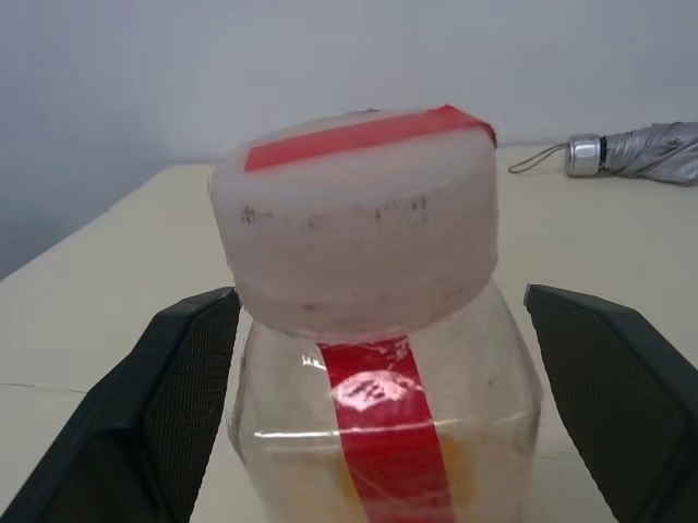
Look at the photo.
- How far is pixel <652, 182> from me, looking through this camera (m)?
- Around 0.370m
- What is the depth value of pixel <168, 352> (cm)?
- Around 6.5cm
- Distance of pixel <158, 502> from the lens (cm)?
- Around 6.0cm
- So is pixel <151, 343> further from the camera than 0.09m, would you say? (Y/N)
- N
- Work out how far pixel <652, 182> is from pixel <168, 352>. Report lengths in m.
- Around 0.429m
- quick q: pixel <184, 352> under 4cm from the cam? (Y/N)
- N
